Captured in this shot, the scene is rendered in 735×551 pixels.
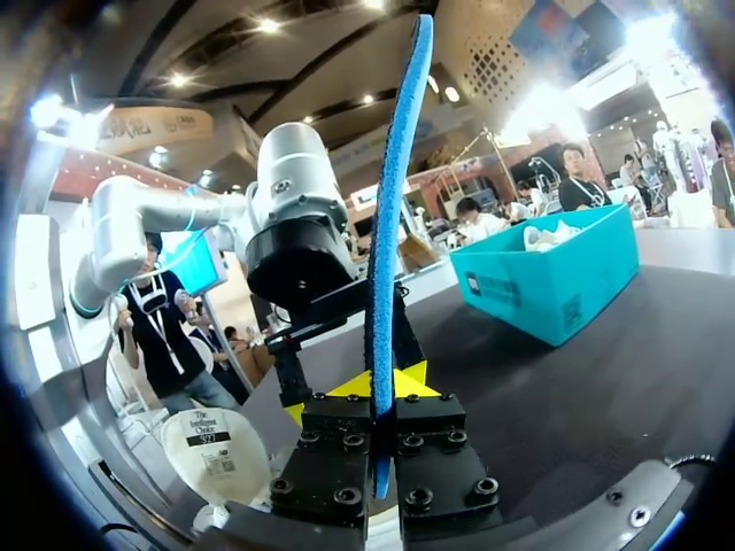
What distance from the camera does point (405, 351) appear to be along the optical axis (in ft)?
0.58

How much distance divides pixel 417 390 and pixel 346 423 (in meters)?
0.03

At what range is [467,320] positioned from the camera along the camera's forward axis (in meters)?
0.51

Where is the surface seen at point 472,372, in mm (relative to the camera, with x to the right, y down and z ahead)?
(132, 135, 327)

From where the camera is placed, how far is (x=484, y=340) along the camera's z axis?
0.40m

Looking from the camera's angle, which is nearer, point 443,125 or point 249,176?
point 249,176

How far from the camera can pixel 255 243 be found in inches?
5.70

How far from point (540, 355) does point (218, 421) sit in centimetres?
37.5

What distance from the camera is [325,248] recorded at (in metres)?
0.16

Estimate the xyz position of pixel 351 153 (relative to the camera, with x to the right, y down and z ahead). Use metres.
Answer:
(-0.932, -3.733, 6.254)

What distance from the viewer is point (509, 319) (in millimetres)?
398

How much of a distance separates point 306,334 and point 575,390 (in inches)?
11.49

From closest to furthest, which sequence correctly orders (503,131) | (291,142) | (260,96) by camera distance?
(291,142), (260,96), (503,131)

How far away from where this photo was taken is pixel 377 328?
77 millimetres

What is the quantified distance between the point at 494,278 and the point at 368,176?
6.82 metres

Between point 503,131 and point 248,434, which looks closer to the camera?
point 248,434

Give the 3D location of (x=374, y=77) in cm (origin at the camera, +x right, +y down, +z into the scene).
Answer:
(-23.8, -525.9, 455.3)

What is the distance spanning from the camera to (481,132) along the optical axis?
5.12 metres

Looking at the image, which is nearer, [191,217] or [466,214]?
[191,217]

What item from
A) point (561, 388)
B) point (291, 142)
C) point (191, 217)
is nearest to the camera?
point (561, 388)

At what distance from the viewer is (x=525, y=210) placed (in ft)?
12.54

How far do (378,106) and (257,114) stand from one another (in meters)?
3.31

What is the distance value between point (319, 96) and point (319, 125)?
958 millimetres
